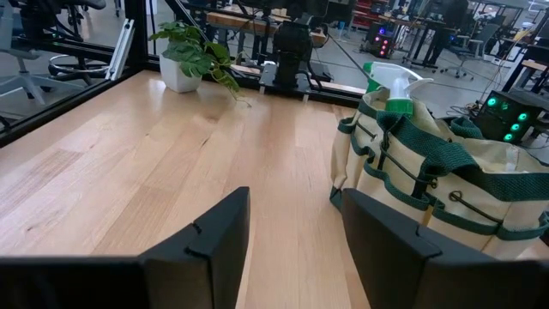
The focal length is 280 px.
- What is the forward (approach-axis) distance from the jaw tips to the bag at (464, 181)?
A: 14.8 cm
B: 24.3 cm
C: 5.5 cm
D: 9.0 cm
- D
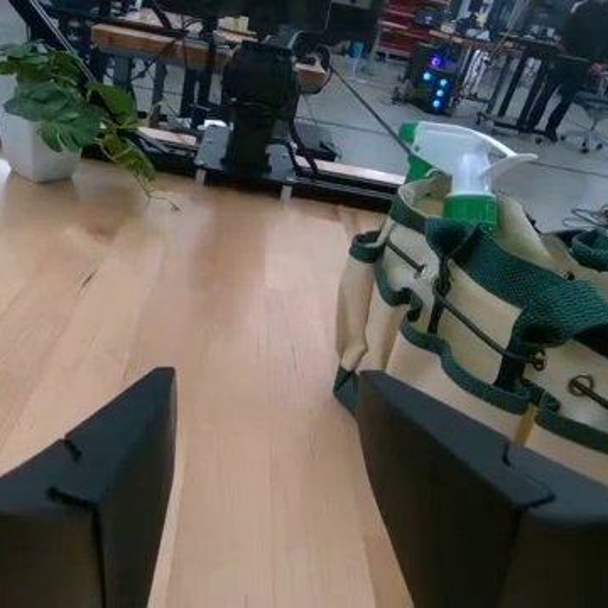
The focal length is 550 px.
- What is the forward (approach-axis) distance from the jaw tips to the bag at (593, 357)?
A: 2.2 cm
B: 5.7 cm
C: 9.1 cm
D: 3.5 cm
- C
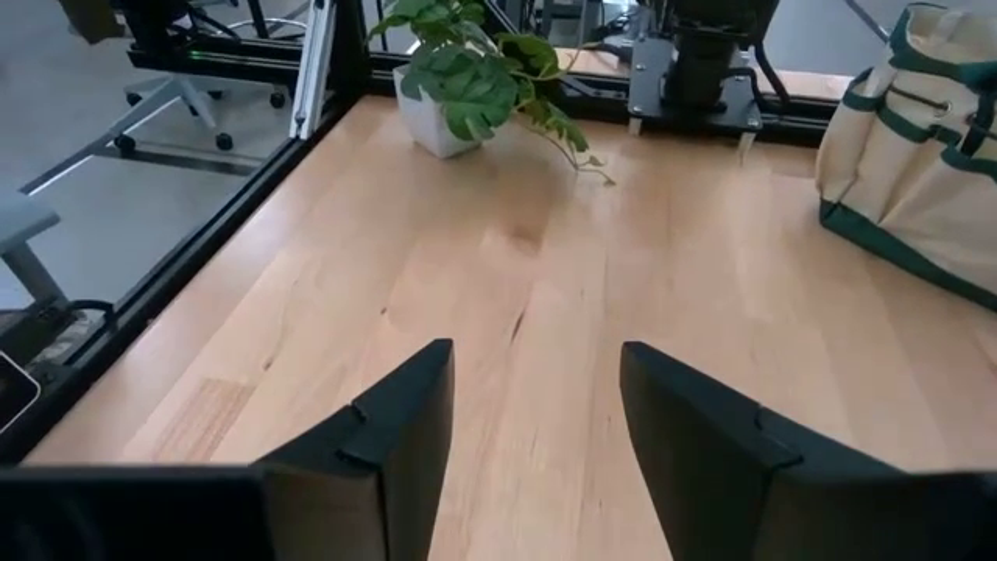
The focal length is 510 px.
- What is the forward (approach-axis) distance from the jaw tips to the bag at (908, 147)?
A: 11.6 cm
B: 24.1 cm
C: 5.6 cm
- B
